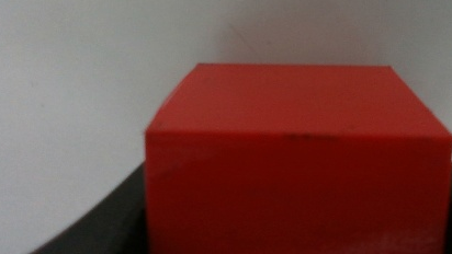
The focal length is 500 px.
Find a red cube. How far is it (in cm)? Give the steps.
Location: (298, 165)
Edge pixels: (146, 163), (450, 163)
Span in pixels = 450 - 146 = 304 px
Actual span ~ 5.1 cm
Depth = focal length * actual span / span in pixels = 500 * 5.1 / 304 = 8.4 cm
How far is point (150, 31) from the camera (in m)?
0.126
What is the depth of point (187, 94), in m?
0.102
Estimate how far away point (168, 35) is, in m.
0.127
